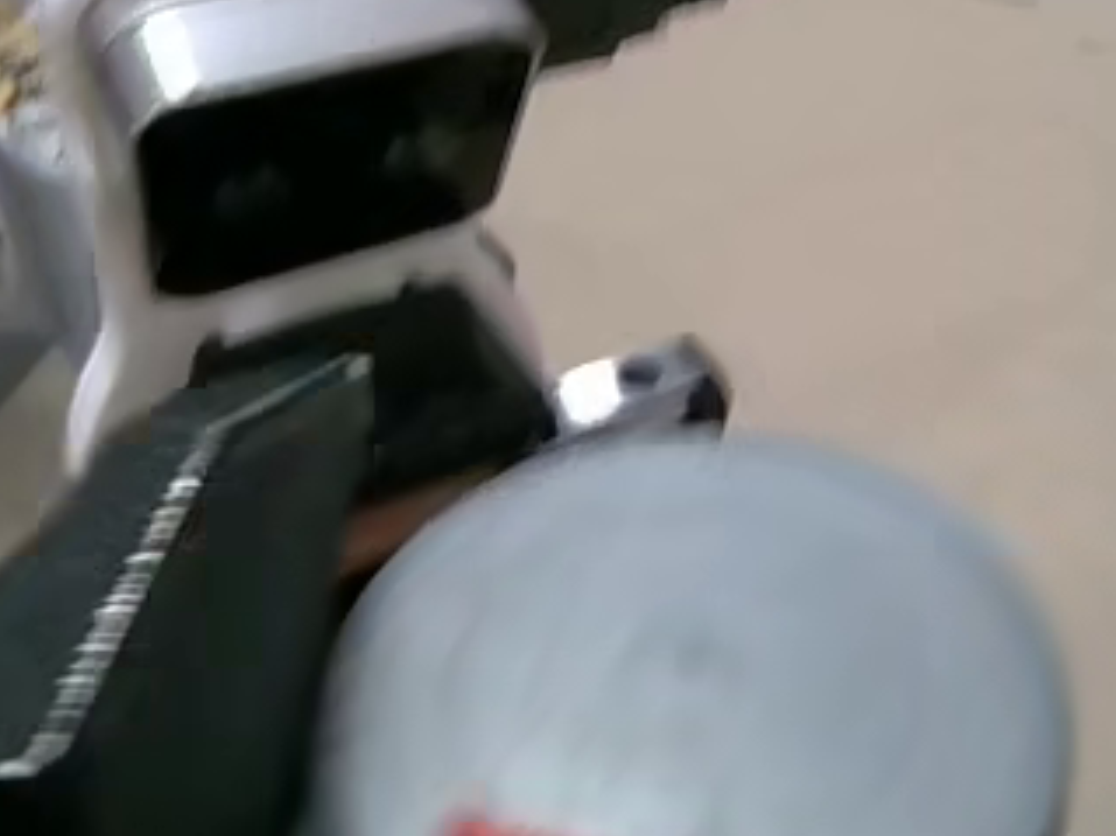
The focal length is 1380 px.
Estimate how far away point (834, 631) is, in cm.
8.5
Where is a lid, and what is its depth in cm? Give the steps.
Location: (694, 701)
Edges: (332, 657), (1066, 804)
Span in pixels = √((1066 − 332)² + (804 − 657)²) = 749 px
Physical span ≈ 4.6 cm
Distance = focal length × physical span / span in pixels = 1380 × 4.6 / 749 = 8.5 cm
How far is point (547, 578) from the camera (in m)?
0.088
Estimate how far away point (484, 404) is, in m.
0.160
